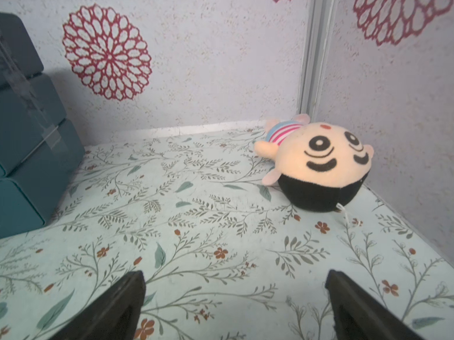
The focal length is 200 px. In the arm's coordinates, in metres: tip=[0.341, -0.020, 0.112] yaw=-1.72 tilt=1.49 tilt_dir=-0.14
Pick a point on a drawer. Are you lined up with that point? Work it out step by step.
Drawer: at (1, 137)
Spot straight below the gripper: below the image
Offset right in the image: about -0.261 m
Offset up in the image: about 0.147 m
Image right, in the arm's axes = (cos(yaw), sin(yaw)) = (cos(-1.72), sin(-1.72)) = (-0.149, -0.989)
Image up, in the arm's axes = (-sin(yaw), cos(yaw)) = (0.989, -0.149)
Move = offset right * image right + offset up * image up = -0.261 * (-0.149, -0.989) + 0.147 * (0.989, -0.149) = (0.184, 0.236) m
New position = tip + move = (0.341, -0.020) + (0.184, 0.236) = (0.525, 0.216) m
Distance to move = sqrt(0.184^2 + 0.236^2) = 0.299 m
Lined up (within 0.02 m)? 0.299 >= 0.02, so no
